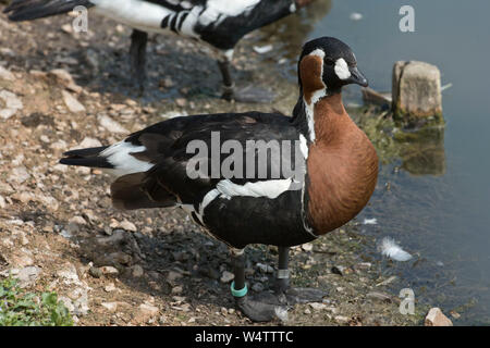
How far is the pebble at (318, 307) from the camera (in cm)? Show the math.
Opposite edges: (308, 304), (326, 307)
Physical span ≈ 12.0 cm
Apparent span = sqrt((326 - 308)^2 + (307 - 304)^2) = 18 px
Focal length ≈ 670 px
Distance = focal length * physical span / apparent span = 670 * 12.0 / 18 = 446.7 cm
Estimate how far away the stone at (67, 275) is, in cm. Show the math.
Opposite edges: (55, 275), (78, 275)
Physical span ≈ 14.2 cm
Apparent span = 78 - 55 = 23 px
Distance = focal length * physical span / apparent span = 670 * 14.2 / 23 = 413.7 cm
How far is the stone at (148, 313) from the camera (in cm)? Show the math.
Opposite edges: (136, 312), (158, 312)
Physical span ≈ 13.3 cm
Apparent span = 158 - 136 = 22 px
Distance = focal length * physical span / apparent span = 670 * 13.3 / 22 = 405.0 cm
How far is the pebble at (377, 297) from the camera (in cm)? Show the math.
Opposite edges: (366, 293), (391, 299)
Physical span ≈ 17.6 cm
Apparent span = sqrt((391 - 366)^2 + (299 - 293)^2) = 26 px
Distance = focal length * physical span / apparent span = 670 * 17.6 / 26 = 453.5 cm
